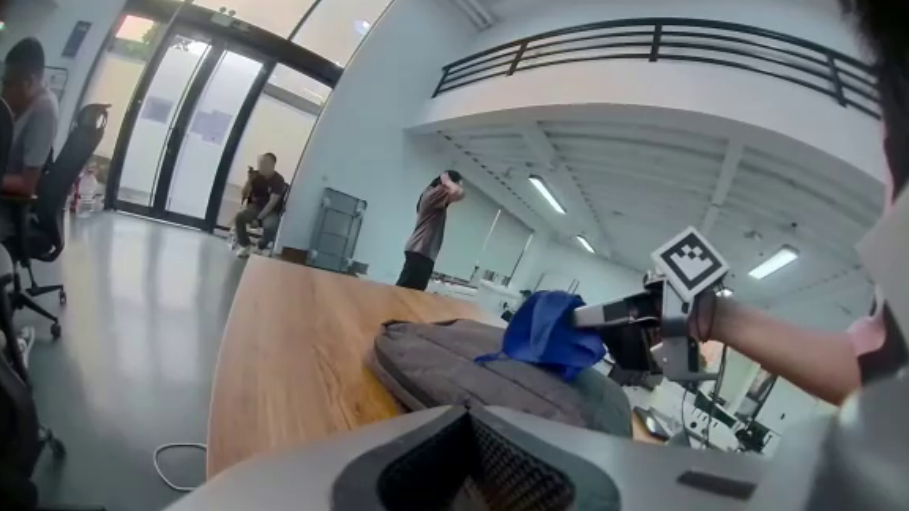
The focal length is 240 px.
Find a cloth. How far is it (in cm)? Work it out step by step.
Pixel: (543, 328)
Endpoints: (508, 323), (603, 345)
Size in pixels = √((603 − 508)² + (345 − 323)²) = 98 px
Real size ≈ 12.4 cm
Depth = focal length × real size / size in pixels = 240 × 12.4 / 98 = 30.4 cm
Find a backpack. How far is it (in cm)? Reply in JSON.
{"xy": [453, 363], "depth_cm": 28.8}
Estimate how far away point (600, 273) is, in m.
5.251
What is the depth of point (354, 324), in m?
0.501
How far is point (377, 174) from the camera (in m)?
3.338
